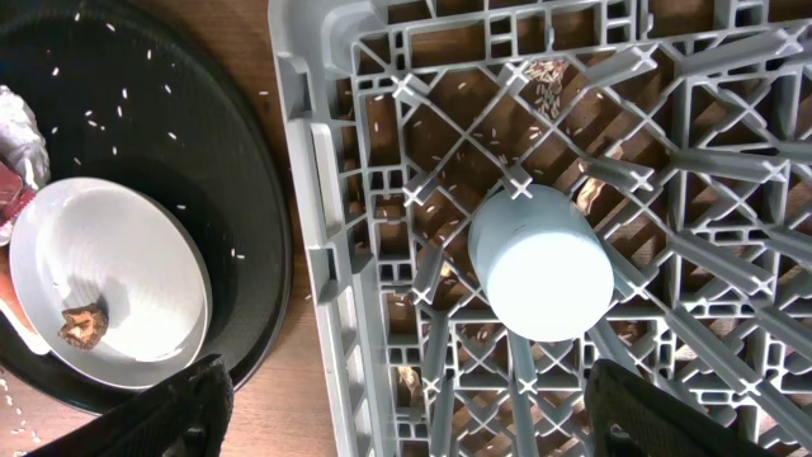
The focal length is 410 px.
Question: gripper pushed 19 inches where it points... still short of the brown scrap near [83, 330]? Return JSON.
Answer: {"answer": false}

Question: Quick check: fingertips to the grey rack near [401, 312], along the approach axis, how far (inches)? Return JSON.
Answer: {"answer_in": 7.6}

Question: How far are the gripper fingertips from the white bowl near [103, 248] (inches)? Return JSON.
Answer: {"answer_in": 14.5}

